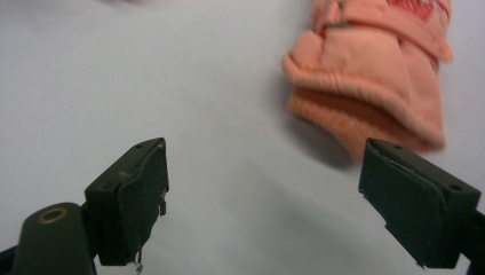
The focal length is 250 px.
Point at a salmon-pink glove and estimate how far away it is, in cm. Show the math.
Position in the image: (360, 62)
Endpoints: (291, 80), (438, 80)
Apparent span = 438 - 291 = 147 px
Real span ≈ 7.9 cm
Depth = focal length * real span / apparent span = 250 * 7.9 / 147 = 13.4 cm
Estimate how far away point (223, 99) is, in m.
0.171
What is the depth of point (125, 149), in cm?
15.2
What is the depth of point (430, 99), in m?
0.131
